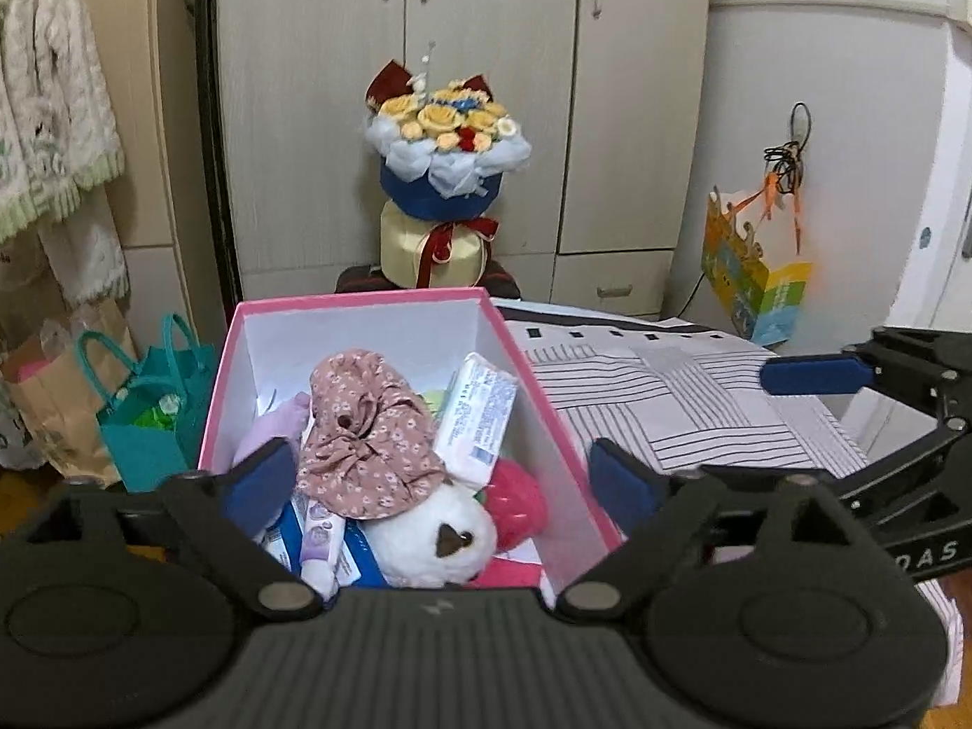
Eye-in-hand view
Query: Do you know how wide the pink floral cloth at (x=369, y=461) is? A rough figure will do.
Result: 7 cm
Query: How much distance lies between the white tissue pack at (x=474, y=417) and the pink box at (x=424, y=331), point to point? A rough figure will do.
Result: 13 cm
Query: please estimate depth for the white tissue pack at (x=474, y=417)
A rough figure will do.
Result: 33 cm
